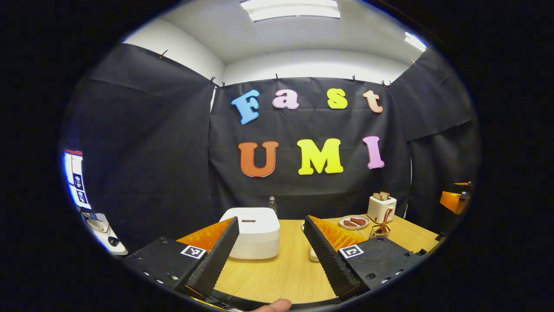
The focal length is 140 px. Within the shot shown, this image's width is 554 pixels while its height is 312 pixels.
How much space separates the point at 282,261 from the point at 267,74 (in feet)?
5.236

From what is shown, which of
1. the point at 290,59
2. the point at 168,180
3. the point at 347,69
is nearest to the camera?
the point at 168,180

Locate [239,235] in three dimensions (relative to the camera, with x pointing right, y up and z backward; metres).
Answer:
(-0.113, -0.260, -0.350)

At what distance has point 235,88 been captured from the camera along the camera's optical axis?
3.695 ft

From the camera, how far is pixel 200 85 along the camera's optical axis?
2.952 feet

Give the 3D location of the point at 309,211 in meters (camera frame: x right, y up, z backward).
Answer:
(0.235, -0.424, -0.922)

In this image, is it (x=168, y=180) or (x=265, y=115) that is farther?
(x=265, y=115)

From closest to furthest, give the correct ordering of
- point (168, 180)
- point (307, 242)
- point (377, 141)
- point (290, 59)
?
point (307, 242)
point (168, 180)
point (377, 141)
point (290, 59)

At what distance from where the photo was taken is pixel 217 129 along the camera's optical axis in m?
1.047

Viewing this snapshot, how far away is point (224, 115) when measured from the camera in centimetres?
108.0

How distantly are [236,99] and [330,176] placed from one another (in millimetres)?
1073

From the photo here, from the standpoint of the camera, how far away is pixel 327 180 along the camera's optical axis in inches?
36.91

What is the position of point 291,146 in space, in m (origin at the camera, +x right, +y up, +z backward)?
(0.111, 0.109, -1.008)

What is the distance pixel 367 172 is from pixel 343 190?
0.783 ft

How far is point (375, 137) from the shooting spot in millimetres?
847

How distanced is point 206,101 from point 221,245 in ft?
4.114

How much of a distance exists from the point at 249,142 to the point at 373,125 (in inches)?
39.40

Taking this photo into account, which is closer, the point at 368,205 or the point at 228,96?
the point at 368,205

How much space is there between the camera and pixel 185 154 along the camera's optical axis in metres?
0.811

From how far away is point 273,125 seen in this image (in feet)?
3.413

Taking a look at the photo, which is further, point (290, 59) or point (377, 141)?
point (290, 59)

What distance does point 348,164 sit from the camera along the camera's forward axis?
915 millimetres

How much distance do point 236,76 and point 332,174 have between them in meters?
1.484
